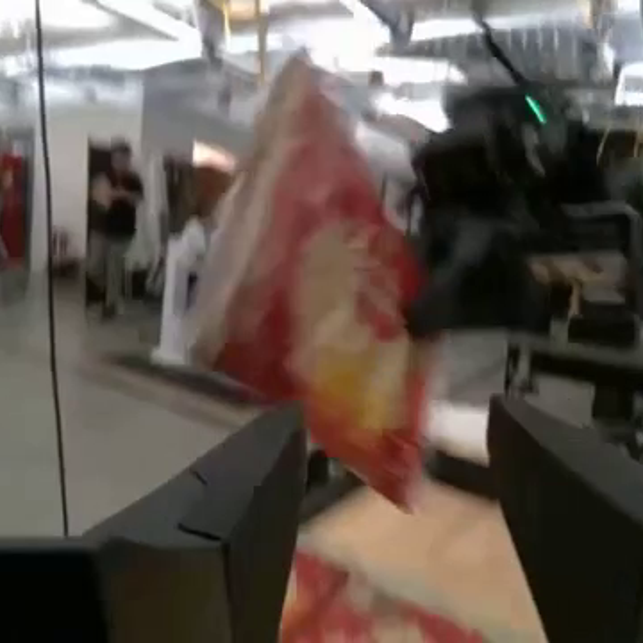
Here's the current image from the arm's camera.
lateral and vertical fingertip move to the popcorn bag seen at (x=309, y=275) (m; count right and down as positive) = (-0.022, -0.006)
